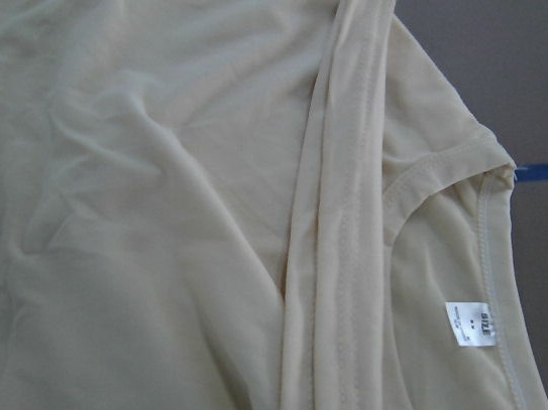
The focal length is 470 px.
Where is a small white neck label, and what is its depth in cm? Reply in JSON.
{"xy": [471, 321], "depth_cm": 21.9}
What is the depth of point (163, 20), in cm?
27.0
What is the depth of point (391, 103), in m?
0.260
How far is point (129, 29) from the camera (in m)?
0.267
